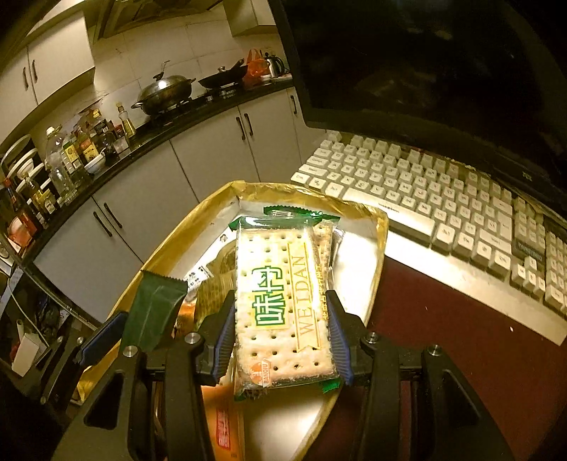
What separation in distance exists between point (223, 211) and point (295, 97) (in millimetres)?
1250

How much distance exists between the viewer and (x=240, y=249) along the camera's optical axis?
0.398ft

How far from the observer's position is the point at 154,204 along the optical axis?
2.612ft

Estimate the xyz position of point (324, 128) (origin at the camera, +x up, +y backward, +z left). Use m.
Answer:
(0.182, -0.323, -0.069)

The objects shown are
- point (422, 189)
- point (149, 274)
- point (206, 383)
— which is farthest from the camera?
point (422, 189)

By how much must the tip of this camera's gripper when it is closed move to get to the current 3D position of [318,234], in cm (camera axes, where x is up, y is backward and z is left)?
(3.9, -0.3, -2.0)

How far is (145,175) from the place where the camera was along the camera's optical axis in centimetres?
71.9

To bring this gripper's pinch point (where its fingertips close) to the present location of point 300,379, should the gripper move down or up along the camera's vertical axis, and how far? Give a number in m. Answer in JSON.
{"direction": "down", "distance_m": 0.029}

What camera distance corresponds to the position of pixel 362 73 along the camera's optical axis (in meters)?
0.209

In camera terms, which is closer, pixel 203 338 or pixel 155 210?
pixel 203 338

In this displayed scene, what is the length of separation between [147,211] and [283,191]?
0.788 metres

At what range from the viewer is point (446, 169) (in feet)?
0.676

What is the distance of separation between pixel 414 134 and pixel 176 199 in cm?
90.9

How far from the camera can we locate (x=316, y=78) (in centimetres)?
25.5

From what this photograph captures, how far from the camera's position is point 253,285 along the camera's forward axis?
110 millimetres

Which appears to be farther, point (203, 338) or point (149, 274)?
point (149, 274)

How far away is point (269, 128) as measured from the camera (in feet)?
3.671

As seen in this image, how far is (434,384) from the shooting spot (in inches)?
1.88

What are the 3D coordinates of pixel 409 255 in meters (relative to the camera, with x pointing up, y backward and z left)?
(-0.017, -0.190, -0.126)

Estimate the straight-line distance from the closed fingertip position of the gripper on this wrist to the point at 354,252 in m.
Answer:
0.105

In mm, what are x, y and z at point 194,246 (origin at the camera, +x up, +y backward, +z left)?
(-8, -228, 98)

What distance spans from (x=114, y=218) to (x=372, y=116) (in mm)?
890

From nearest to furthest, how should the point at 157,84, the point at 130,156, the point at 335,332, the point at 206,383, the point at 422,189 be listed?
the point at 206,383
the point at 335,332
the point at 422,189
the point at 130,156
the point at 157,84

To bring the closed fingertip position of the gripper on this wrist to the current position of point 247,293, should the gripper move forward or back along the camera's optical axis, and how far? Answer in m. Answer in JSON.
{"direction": "back", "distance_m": 0.022}

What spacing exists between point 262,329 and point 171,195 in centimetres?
91.1

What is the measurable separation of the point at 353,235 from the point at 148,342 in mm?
205

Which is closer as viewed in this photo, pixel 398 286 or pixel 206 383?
pixel 206 383
